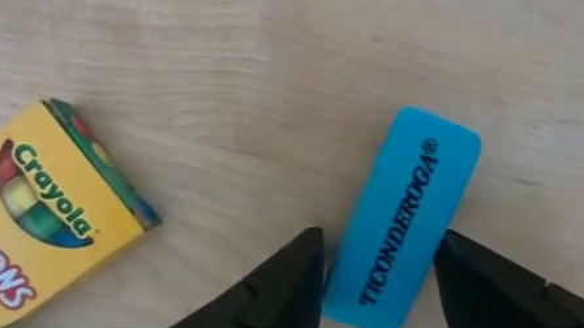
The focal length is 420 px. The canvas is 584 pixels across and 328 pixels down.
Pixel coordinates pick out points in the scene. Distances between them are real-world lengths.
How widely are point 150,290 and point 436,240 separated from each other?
6.8cm

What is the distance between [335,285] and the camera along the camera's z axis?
93 millimetres

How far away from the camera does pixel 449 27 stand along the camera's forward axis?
9.2cm

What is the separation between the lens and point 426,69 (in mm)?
94

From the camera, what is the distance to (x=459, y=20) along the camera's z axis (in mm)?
92

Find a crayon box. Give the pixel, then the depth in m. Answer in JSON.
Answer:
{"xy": [13, 216], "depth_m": 0.096}

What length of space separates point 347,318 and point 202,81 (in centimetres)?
6.2

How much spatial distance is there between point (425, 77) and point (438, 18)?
0.013 m

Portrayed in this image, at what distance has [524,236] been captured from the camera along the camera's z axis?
0.100 m

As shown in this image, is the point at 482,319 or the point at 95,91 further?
the point at 95,91

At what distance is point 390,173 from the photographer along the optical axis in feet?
0.292

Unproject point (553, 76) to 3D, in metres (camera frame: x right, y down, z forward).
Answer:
(0.062, -0.021, 0.093)

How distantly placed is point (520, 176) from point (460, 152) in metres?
0.022

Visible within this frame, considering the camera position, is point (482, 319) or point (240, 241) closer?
point (482, 319)

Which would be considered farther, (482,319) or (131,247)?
(131,247)

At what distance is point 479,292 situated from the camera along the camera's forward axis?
0.249 feet

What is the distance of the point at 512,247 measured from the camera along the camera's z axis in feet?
0.328

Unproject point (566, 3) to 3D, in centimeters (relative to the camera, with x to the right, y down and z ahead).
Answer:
(6.3, -3.7, 9.0)
